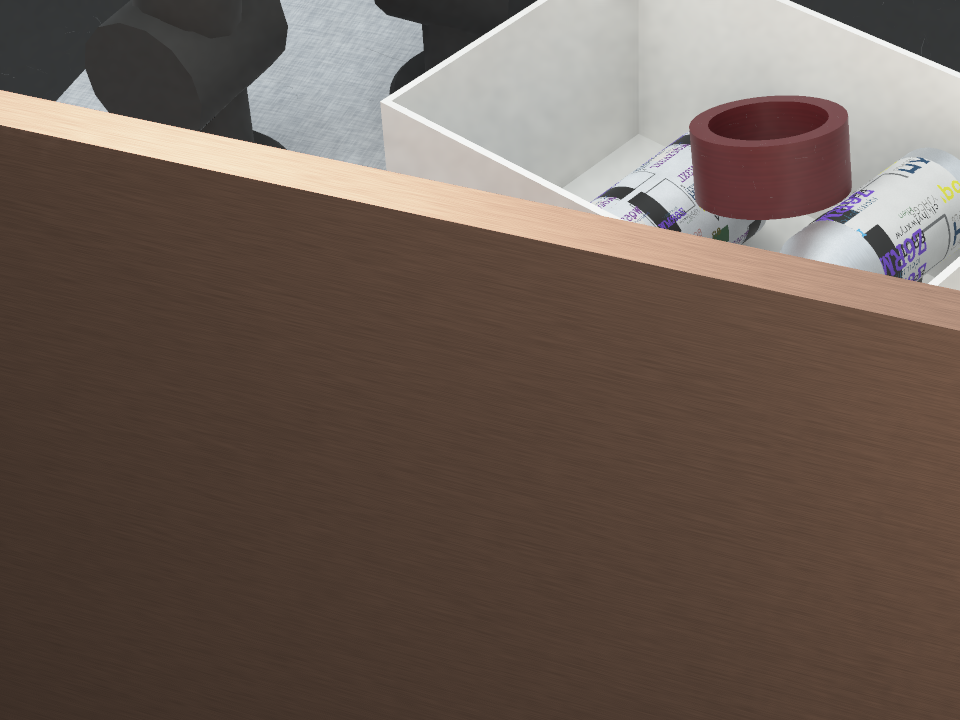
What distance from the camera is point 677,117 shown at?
166.4 cm

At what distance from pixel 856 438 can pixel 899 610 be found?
8.4 cm

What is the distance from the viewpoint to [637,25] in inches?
64.56

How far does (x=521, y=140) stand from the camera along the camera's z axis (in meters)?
1.593

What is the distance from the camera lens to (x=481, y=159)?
1418 millimetres

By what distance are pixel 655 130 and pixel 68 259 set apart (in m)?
0.867

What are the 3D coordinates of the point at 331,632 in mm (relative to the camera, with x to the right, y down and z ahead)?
(-64, 118, 976)

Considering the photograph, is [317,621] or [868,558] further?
[317,621]

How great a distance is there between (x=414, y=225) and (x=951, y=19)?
2.474 metres

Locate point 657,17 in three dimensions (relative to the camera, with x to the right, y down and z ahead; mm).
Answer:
(128, -246, 1622)

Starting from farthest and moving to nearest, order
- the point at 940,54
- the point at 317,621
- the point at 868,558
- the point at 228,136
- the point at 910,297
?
the point at 940,54 > the point at 228,136 > the point at 317,621 > the point at 868,558 > the point at 910,297

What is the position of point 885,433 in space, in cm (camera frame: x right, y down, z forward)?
(14.0, 2.5, 77.9)

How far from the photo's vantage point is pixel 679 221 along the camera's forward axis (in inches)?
59.23

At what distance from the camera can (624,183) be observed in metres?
1.527

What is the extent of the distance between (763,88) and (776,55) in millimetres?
33

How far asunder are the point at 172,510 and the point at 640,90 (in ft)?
2.630

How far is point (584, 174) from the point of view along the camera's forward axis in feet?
5.481

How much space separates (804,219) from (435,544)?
771 mm

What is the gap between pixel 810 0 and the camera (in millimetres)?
3194

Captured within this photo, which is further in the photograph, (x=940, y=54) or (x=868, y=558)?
(x=940, y=54)

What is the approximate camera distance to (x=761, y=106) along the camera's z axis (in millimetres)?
1462

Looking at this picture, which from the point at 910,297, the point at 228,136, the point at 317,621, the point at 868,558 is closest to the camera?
the point at 910,297
